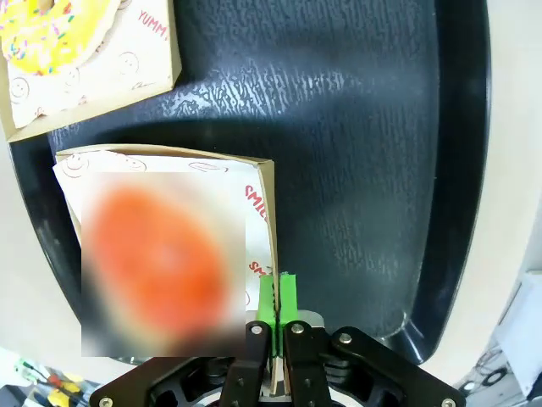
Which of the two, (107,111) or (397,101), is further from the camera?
(397,101)

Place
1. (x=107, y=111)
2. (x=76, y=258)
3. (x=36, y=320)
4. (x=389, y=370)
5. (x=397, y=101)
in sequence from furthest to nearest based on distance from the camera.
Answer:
(x=36, y=320) → (x=76, y=258) → (x=397, y=101) → (x=107, y=111) → (x=389, y=370)

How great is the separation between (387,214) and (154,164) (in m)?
0.134

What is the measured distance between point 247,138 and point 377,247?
0.105m

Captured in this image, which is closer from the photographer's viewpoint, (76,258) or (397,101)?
(397,101)

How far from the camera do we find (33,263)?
23.3 centimetres

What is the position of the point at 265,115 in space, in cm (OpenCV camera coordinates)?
(-0.3, -5.0, 15.8)

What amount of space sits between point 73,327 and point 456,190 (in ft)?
1.211

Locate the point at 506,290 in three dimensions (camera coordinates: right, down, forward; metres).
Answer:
(0.200, 0.068, 0.201)

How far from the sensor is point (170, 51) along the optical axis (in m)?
0.126

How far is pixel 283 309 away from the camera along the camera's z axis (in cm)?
11.5

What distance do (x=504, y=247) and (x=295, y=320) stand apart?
18.3 cm

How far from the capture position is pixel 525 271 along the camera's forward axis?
1.170 m

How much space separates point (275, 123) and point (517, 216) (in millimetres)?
185

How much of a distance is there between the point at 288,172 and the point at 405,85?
0.081 m

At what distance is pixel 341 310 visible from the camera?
213mm

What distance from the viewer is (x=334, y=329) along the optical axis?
0.727 ft

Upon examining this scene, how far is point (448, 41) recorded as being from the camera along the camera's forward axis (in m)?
0.125

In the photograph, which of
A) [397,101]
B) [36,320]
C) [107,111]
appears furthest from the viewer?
[36,320]

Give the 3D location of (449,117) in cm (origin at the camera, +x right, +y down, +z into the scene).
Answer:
(9.7, -5.0, 14.3)

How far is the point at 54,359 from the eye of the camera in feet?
1.037

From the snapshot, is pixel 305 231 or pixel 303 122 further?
pixel 305 231

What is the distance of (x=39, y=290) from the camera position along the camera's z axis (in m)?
0.250
